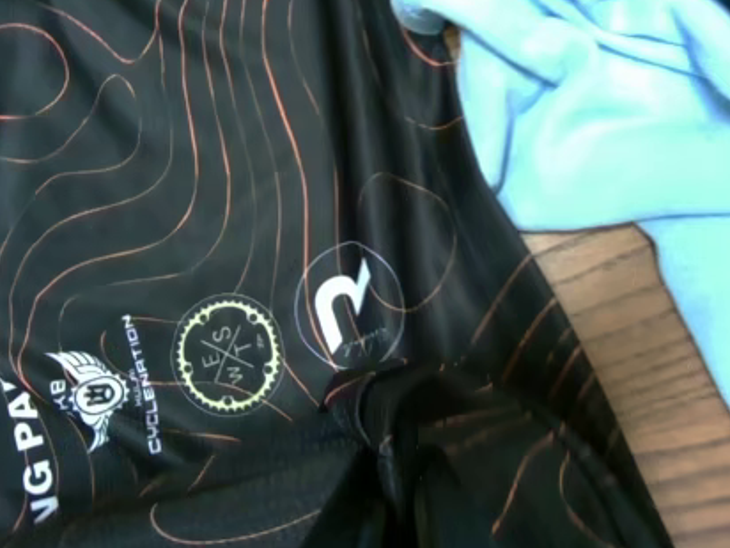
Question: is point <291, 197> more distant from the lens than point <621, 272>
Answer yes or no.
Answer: yes

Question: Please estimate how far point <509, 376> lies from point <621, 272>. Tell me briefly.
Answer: Straight-line distance, point <509, 376> to point <621, 272>: 50 millimeters.

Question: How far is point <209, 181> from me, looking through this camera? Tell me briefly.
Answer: In this image, the depth of point <209, 181> is roughly 220 millimeters.

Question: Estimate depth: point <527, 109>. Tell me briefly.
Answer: Point <527, 109> has a depth from the camera of 185 millimeters.

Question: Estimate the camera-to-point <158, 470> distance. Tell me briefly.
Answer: Seen from the camera, point <158, 470> lies at a depth of 219 millimeters.

